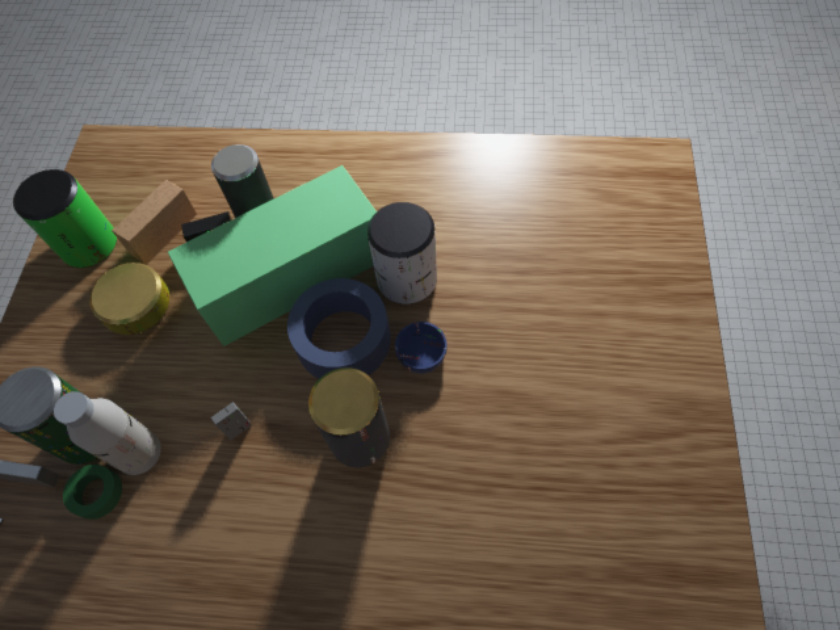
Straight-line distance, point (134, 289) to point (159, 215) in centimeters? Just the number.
10.0
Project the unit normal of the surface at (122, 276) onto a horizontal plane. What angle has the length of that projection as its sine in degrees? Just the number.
0
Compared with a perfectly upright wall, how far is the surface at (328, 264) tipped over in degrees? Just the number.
0
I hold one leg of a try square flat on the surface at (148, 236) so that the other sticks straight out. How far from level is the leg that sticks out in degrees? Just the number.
0
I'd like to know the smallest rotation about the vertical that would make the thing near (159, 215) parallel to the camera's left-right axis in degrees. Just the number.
55
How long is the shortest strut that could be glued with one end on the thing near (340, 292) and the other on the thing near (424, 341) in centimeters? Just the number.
1.0
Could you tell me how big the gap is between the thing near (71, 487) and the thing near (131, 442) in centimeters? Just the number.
0.5
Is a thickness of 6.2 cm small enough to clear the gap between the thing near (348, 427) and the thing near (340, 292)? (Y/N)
N
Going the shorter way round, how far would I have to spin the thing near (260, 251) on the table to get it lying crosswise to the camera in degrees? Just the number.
32
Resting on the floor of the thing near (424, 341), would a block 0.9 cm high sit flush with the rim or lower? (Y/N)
Y
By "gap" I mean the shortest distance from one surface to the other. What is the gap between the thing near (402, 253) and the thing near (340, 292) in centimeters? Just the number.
1.7
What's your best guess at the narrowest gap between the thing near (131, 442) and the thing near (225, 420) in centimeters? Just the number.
7.2
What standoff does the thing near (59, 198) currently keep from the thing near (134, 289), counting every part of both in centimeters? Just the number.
4.2
